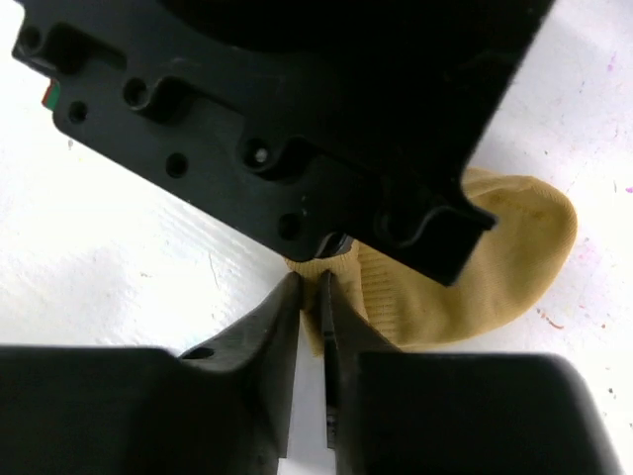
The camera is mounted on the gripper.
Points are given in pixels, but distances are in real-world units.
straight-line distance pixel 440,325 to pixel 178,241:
0.11 meters
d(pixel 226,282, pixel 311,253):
0.11 meters
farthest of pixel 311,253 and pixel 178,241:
Pixel 178,241
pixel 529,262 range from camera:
0.15 meters
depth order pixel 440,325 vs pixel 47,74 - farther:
Pixel 440,325
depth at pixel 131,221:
0.16 meters
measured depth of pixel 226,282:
0.16 meters
